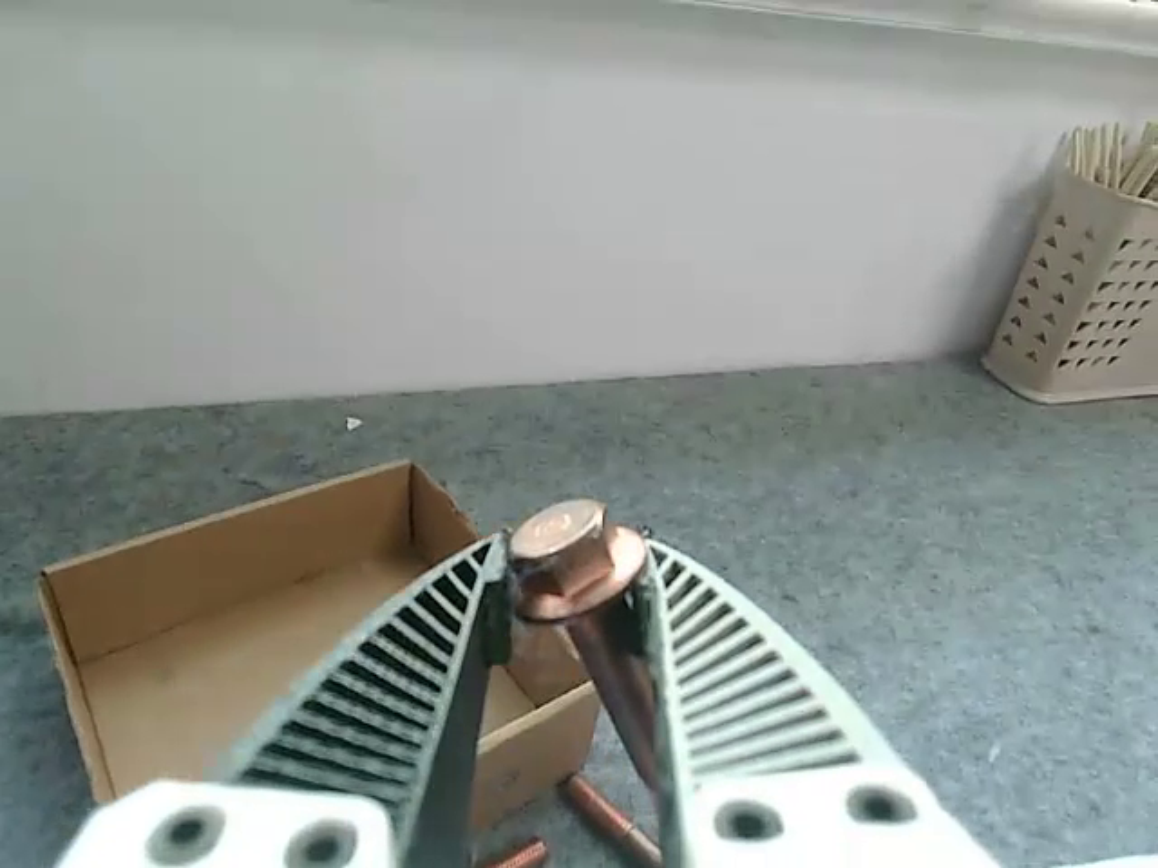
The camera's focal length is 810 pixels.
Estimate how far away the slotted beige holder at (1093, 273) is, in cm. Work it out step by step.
Actual size ~ 16.0 cm
Edge pixels: (1060, 402), (1132, 199)
Size in the image = sqrt((1132 - 1060)**2 + (402 - 199)**2) = 215 px
Distance from the camera = focal length * actual size / size in the image = 810 * 16.0 / 215 = 60.3 cm
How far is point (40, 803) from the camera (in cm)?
28.4
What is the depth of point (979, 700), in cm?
37.7
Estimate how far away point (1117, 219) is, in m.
0.565
